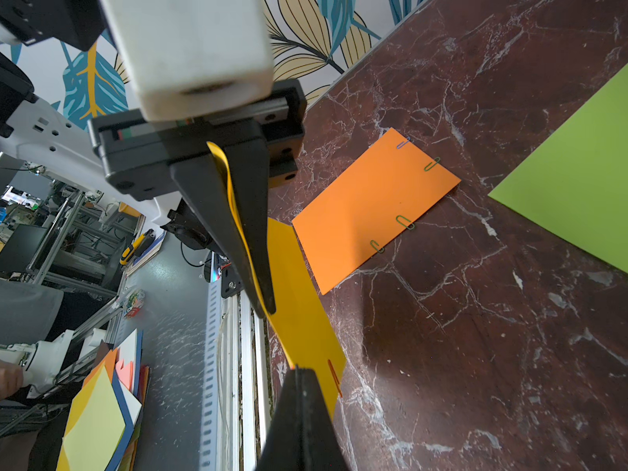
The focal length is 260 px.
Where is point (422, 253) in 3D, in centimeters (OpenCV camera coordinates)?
(12.0, 1.9, 30.7)

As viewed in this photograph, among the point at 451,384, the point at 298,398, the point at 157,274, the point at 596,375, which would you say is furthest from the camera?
the point at 157,274

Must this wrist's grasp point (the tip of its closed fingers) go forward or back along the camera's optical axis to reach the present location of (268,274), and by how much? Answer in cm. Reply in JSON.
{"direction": "forward", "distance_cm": 3.2}

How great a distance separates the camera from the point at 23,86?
0.910 ft

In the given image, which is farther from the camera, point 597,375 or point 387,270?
point 387,270

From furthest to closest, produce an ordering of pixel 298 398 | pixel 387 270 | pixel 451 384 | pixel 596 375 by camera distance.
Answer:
pixel 387 270
pixel 451 384
pixel 596 375
pixel 298 398

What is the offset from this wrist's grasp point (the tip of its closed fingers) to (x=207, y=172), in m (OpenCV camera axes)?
(-0.043, -0.076, 0.020)

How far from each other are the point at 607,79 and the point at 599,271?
0.184 m

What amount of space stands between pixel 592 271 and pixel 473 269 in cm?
7.9

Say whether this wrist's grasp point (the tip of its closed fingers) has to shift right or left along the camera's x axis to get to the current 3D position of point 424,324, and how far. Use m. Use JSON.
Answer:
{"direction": "right", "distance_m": 0.115}

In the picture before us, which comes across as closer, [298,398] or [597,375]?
[298,398]

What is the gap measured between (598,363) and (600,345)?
0.012 metres

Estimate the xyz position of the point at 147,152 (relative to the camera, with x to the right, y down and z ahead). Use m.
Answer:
(-0.072, -0.034, 0.109)

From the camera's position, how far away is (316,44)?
0.574m

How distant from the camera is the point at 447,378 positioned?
0.247m

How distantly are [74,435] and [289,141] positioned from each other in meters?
0.743

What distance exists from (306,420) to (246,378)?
35.2 centimetres

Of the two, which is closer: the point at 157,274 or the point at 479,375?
the point at 479,375

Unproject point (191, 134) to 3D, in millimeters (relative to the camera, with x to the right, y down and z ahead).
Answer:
(-56, -42, 115)

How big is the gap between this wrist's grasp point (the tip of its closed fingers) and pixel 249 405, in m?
0.319

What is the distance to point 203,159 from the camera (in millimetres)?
115

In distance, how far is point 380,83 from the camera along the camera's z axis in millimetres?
469

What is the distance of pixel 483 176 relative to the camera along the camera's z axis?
0.991ft

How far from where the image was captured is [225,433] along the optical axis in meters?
0.356

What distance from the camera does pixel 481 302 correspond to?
25.6 cm

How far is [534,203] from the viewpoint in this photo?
0.861 feet

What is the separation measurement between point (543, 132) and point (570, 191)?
2.81 inches
